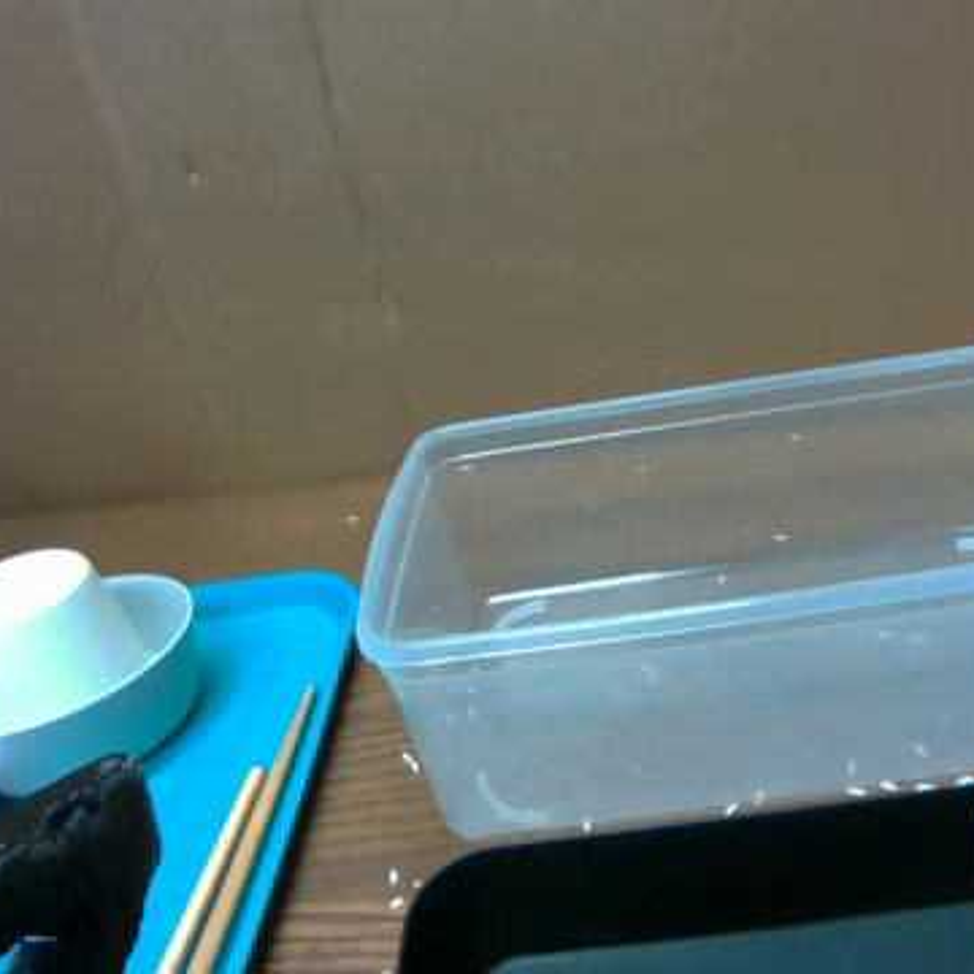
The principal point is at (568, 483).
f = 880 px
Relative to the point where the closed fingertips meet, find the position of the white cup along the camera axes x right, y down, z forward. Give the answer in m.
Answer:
(-0.216, 0.030, 0.266)
